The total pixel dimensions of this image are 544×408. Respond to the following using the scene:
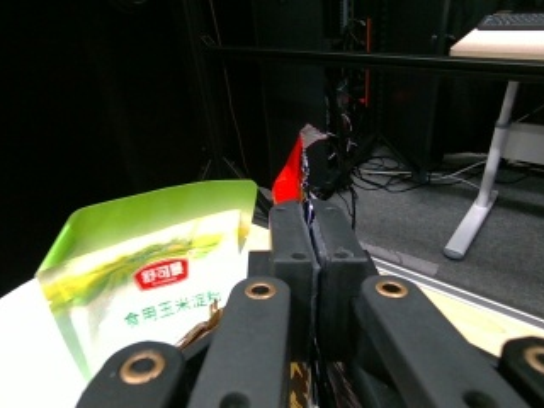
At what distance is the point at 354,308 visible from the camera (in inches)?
2.94

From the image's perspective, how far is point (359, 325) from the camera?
2.85 inches

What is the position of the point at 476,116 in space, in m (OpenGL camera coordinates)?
(0.998, 0.427, -1.792)

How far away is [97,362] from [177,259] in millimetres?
89

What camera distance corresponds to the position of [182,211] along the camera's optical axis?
27.3 cm

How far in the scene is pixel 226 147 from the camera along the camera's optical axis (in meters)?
1.527

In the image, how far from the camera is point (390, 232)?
5.012ft

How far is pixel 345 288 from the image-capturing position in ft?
0.254

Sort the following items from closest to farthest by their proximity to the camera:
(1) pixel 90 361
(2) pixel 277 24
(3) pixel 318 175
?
(1) pixel 90 361 < (2) pixel 277 24 < (3) pixel 318 175

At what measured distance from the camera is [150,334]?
0.271m

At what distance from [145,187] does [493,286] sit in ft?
4.214

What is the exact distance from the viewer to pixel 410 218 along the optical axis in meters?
1.585

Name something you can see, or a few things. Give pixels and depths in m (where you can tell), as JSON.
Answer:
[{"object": "red-and-black pouch", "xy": [291, 177]}, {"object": "green pouch", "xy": [152, 276], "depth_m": 0.271}]

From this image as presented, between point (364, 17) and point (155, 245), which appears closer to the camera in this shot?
point (155, 245)

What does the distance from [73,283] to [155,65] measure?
1.230 m

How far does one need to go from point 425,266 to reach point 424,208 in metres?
0.373

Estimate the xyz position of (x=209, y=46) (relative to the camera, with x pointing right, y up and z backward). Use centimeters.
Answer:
(-21.9, 55.7, -130.3)

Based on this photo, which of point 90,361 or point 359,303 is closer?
point 359,303
